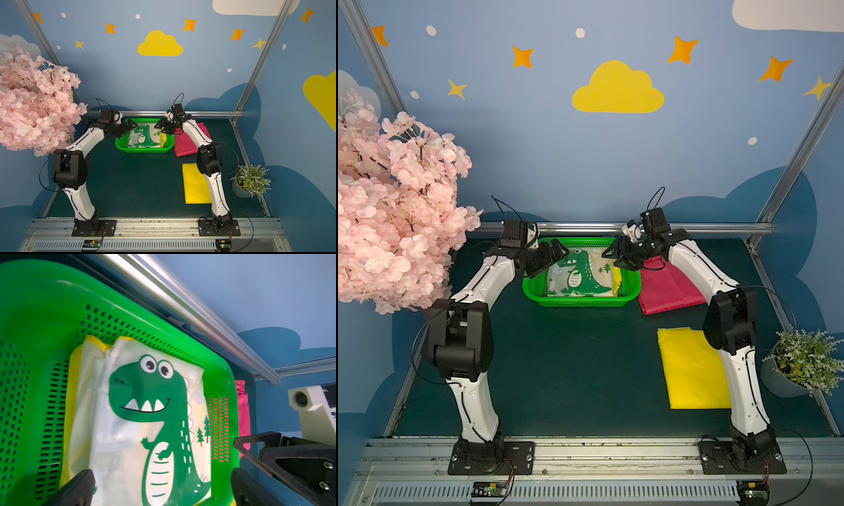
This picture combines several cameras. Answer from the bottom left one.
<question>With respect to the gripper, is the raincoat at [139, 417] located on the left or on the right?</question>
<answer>left</answer>
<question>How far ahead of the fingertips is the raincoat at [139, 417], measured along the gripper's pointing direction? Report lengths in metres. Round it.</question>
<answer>0.08</answer>
